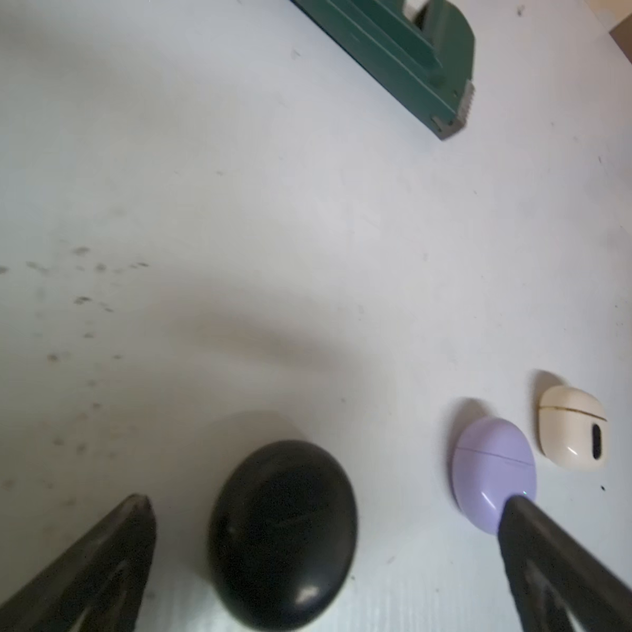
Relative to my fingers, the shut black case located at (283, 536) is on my left.
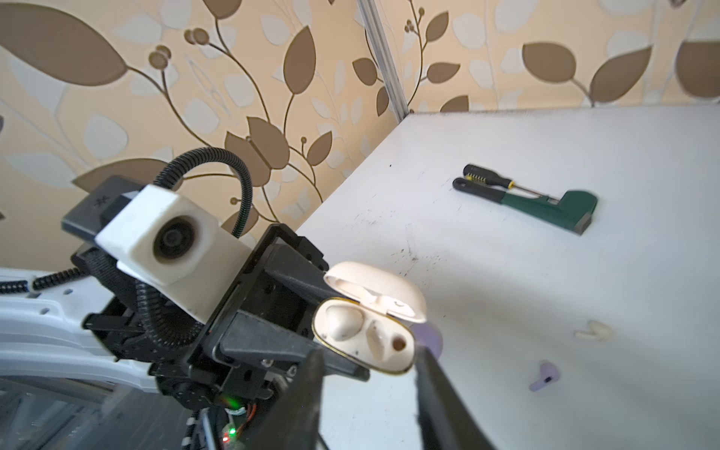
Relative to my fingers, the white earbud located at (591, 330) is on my right.
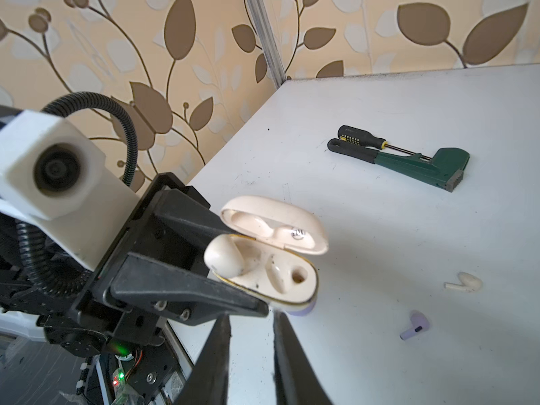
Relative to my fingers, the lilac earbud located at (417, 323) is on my right.
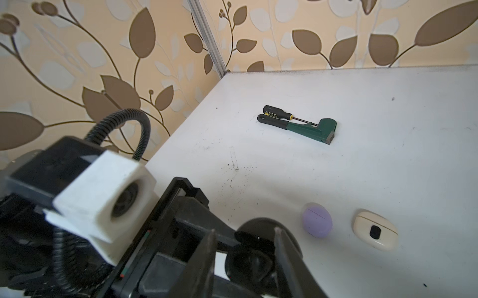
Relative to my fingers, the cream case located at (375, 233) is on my right.
